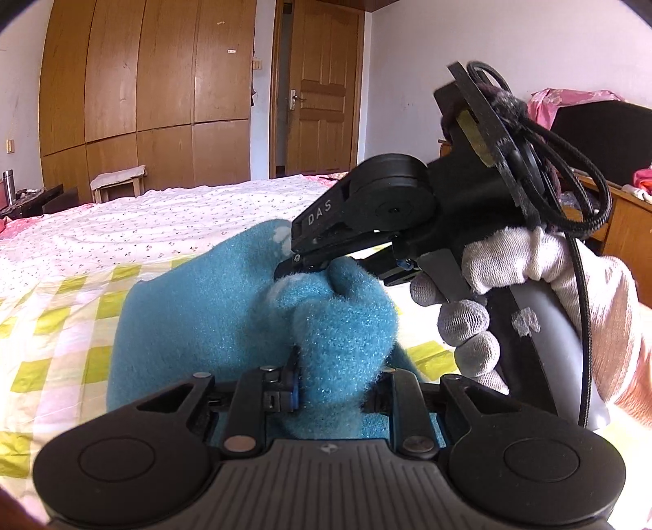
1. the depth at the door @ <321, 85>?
It's 2355 mm away.
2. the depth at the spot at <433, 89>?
It's 1909 mm away.
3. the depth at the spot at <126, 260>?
It's 479 mm away.
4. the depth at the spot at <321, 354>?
It's 111 mm away.
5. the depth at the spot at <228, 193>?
It's 865 mm away.
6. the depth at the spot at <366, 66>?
It's 2518 mm away.
